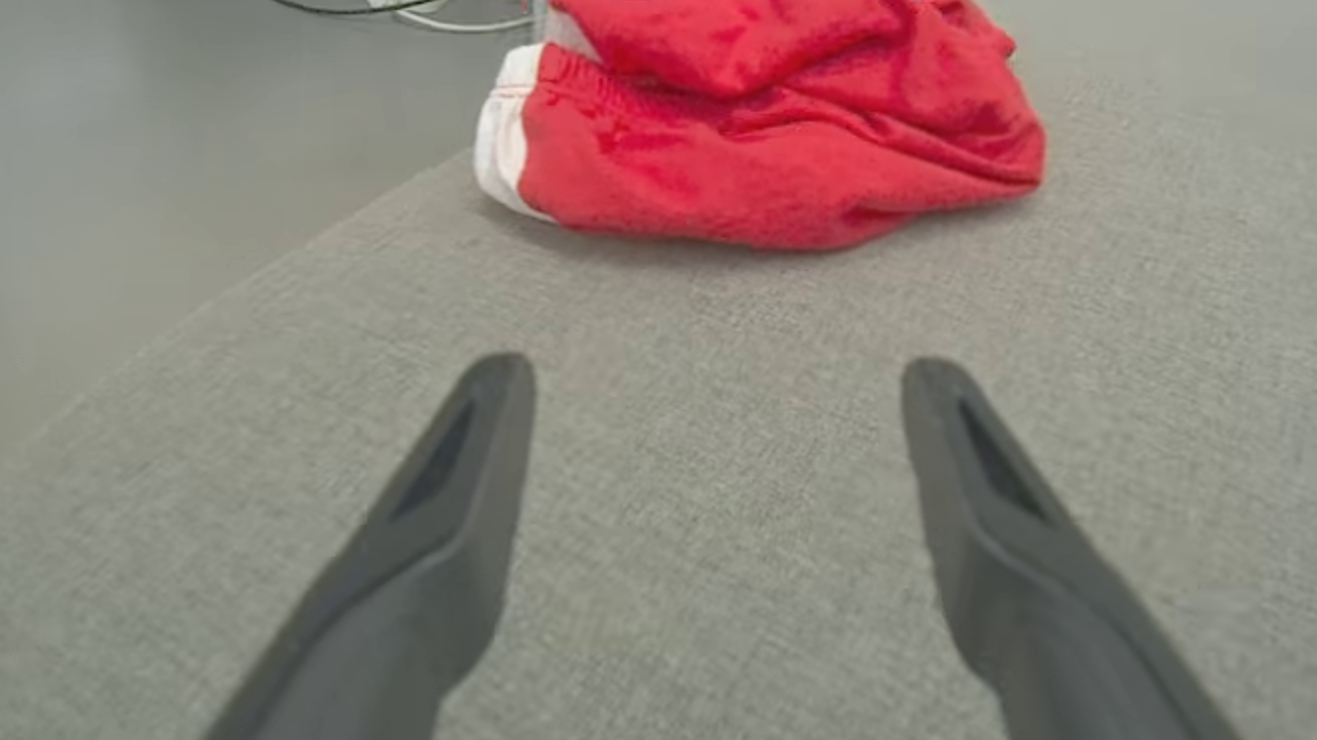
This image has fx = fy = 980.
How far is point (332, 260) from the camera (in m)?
0.28
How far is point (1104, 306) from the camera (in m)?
0.27
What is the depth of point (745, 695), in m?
0.18
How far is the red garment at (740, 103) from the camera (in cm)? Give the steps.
Real size ≈ 16.9 cm
Opposite edges: (497, 80), (1043, 132)
Apparent size = √((1043 − 497)² + (132 − 80)²) = 548 px
Depth = focal length × real size ÷ apparent size = 980 × 16.9 ÷ 548 = 30.2 cm
